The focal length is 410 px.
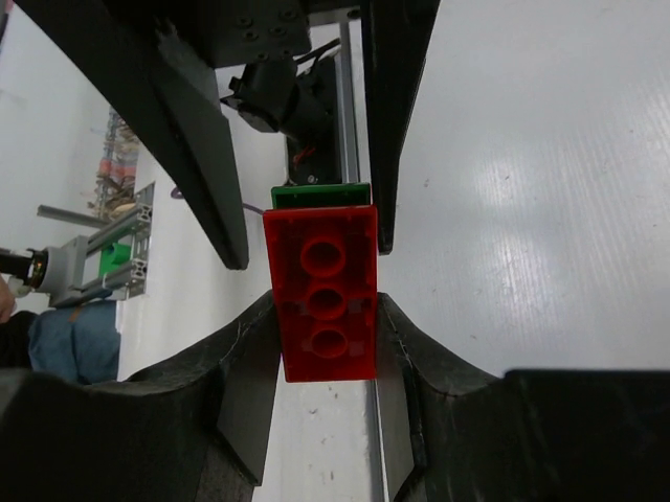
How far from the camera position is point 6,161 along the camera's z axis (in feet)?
6.361

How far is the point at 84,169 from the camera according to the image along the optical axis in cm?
211.3

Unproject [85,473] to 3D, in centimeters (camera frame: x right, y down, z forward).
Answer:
(-2.6, 2.3, 4.2)

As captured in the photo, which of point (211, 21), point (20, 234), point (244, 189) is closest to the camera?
point (211, 21)

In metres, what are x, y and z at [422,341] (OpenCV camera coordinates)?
(0.018, 0.022, 0.096)

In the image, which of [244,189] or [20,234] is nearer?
[244,189]

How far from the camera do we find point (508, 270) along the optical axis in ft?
1.178

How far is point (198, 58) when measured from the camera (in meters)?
0.139

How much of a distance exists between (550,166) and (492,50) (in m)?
0.148

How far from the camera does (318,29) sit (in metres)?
0.602

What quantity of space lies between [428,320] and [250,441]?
0.322 metres

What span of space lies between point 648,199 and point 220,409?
347 mm

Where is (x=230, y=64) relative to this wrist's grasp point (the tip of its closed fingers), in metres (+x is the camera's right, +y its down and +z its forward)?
(-0.038, -0.089, 0.007)

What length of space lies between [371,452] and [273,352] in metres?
0.332

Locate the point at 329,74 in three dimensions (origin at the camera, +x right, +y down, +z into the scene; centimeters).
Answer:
(-1.9, -23.7, 55.8)

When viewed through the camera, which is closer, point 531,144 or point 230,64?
point 230,64

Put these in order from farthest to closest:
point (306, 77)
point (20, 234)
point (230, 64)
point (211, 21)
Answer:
point (20, 234)
point (306, 77)
point (230, 64)
point (211, 21)

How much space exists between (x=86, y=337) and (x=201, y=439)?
102.2cm

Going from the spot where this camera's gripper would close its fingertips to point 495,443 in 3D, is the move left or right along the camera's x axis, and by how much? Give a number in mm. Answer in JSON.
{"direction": "right", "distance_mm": 19}

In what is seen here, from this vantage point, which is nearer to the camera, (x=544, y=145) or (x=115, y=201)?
(x=544, y=145)

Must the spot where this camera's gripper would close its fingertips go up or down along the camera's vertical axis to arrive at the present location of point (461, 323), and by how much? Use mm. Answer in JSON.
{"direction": "down", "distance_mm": 50}

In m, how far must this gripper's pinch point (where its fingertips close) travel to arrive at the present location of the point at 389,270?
0.295

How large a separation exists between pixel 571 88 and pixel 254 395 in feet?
1.262

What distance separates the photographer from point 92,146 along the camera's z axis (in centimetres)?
216.9

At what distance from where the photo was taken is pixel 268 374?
0.114 m

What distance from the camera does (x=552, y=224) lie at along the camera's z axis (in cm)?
34.4

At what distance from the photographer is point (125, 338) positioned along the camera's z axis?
31.40 inches
